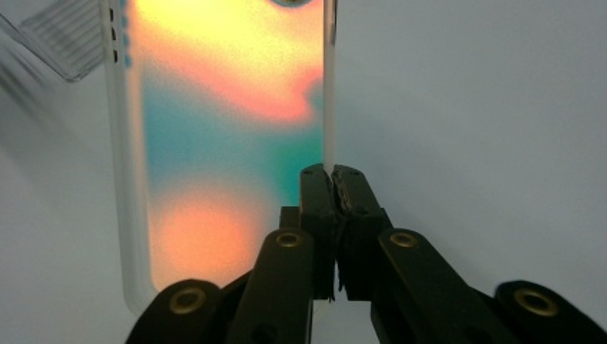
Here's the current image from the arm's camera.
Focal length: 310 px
How much farther from the camera is point 425,49 than point 470,202? Answer in a sentence. The gap is 46 mm.
Compute the depth of point 517,220 in camera coordinates. Tell me briefly. Estimated at 181 mm.
How far does the camera sit from point 493,121? Answer in a sentence. The depth is 207 mm.
Please compute the straight-line distance between point 470,202 and point 493,121. Tell me briefly. About 62 mm apart.
